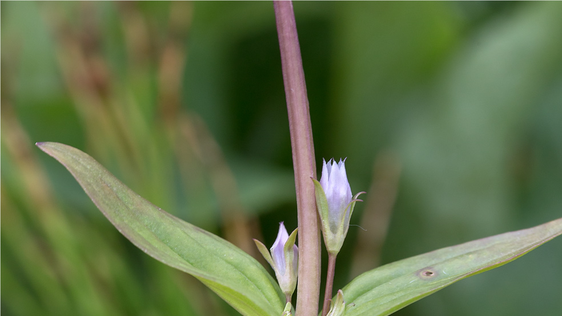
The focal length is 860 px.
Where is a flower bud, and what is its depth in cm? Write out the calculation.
Position in the image: (334, 204)
Edge pixels: (333, 160), (334, 255)
Apparent size = √((334 - 333)² + (255 - 160)²) = 95 px
Physical size ≈ 1.1 cm
Distance = focal length × physical size / apparent size = 860 × 1.1 / 95 = 10.0 cm
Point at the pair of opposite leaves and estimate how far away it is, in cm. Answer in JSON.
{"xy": [263, 286], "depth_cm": 10.4}
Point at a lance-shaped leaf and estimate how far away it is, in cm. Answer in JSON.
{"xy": [432, 277], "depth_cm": 10.2}
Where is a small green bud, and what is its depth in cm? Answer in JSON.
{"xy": [334, 312], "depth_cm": 10.0}
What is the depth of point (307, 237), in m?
0.10
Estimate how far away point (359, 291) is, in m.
0.11
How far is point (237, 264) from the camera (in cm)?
10.4
